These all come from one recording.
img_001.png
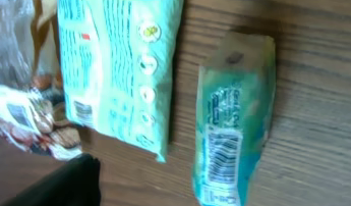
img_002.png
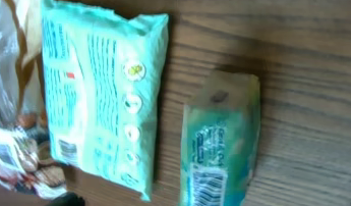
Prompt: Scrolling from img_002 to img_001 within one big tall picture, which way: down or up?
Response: Down

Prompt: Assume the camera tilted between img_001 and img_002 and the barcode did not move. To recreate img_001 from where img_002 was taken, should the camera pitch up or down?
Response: Down

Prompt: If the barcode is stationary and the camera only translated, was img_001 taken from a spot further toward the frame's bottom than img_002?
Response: Yes

